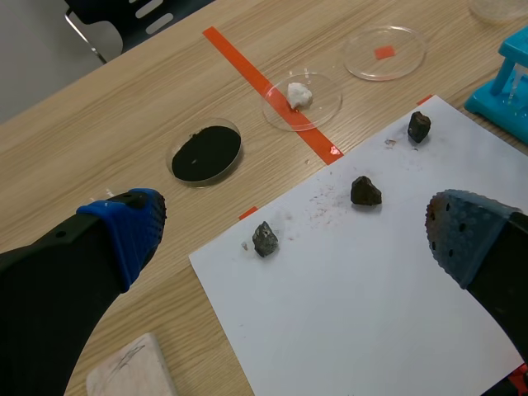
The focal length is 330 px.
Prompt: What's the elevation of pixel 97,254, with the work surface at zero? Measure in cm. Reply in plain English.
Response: Measured up from the work surface, pixel 97,254 is at 20.1cm.

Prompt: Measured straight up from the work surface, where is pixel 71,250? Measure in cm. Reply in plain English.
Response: Pixel 71,250 is 21.1cm above the work surface.

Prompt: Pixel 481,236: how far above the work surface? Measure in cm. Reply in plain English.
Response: Relative to the work surface, the height of pixel 481,236 is 17.7cm.

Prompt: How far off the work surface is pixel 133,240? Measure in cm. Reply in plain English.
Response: Relative to the work surface, the height of pixel 133,240 is 19.1cm.

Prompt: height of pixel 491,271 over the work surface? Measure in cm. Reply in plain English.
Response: Relative to the work surface, the height of pixel 491,271 is 17.4cm.

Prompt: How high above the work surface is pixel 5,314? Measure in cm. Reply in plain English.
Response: Pixel 5,314 is 21.9cm above the work surface.

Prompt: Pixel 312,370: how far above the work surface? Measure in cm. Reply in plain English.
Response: Measured up from the work surface, pixel 312,370 is at 0.0cm.

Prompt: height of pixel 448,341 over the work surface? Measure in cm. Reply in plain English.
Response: Pixel 448,341 is 0.0cm above the work surface.

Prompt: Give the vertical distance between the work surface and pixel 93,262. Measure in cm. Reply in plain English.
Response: Relative to the work surface, the height of pixel 93,262 is 20.2cm.

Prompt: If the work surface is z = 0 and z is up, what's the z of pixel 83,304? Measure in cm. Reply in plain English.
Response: Relative to the work surface, the height of pixel 83,304 is 20.0cm.

